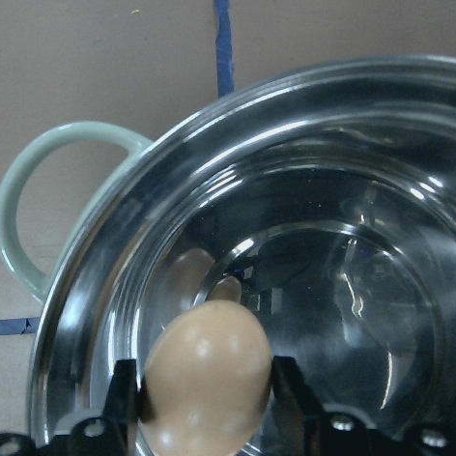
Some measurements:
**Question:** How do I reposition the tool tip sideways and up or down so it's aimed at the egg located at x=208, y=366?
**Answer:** 0 mm right, then 15 mm up

